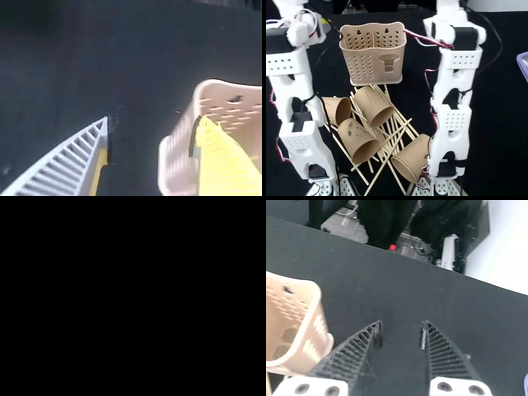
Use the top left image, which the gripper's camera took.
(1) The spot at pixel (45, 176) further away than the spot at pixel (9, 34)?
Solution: Nope.
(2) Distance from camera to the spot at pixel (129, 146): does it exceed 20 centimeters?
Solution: Yep.
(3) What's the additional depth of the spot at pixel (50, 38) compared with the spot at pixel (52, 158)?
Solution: 26.1 centimeters.
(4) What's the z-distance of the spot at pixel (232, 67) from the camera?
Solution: 36.6 centimeters.
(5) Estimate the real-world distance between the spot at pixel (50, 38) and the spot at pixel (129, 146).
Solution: 16.6 centimeters.
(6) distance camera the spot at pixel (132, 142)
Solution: 33.2 centimeters.
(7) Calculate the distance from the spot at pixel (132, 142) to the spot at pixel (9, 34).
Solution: 20.2 centimeters.
